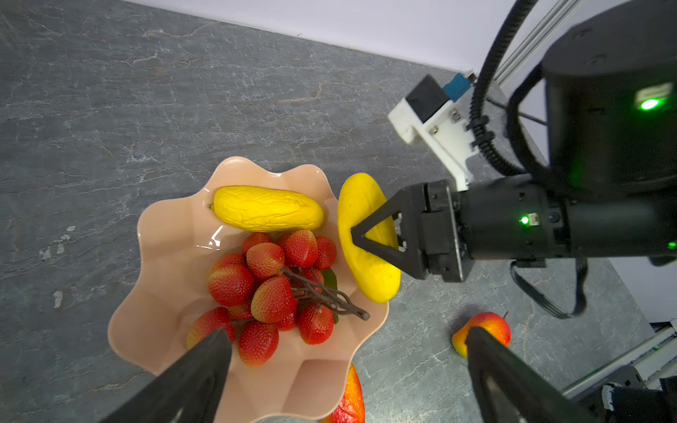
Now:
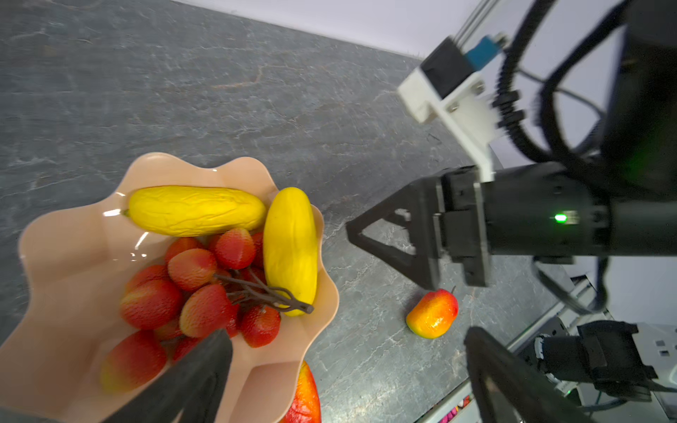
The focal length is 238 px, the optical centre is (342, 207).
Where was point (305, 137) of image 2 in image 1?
[358, 149]
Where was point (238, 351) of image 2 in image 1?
[292, 345]
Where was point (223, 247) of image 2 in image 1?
[292, 245]
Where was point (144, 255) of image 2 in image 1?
[218, 245]
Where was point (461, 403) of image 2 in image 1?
out of view
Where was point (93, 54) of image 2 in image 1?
[189, 74]
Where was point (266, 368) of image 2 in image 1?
[317, 363]
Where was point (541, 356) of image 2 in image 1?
[610, 408]
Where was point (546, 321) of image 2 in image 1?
[616, 368]
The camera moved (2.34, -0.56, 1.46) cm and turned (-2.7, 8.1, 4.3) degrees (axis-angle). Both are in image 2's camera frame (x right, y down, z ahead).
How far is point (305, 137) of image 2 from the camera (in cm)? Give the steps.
In image 1: (358, 149)
Lens distortion: small
Without the rotation = (358, 149) rotated by (2.7, -8.1, -4.3) degrees = (319, 137)
Parallax in x = 319 - 305 = 14 px
Pixels from centre = 319 - 342 = -23 px
Depth = (focal length * move right - pixels from centre * move ahead) / parallax = (238 * 2.34 - (-23) * 1.46) / 14 = (556.92 - (-33.58)) / 14 = 590.5 / 14 = 42.2 cm
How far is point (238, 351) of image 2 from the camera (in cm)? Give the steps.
In image 1: (292, 345)
Lens distortion: small, but non-square pixels can throw off triangulation
Estimated depth: about 23.9 cm
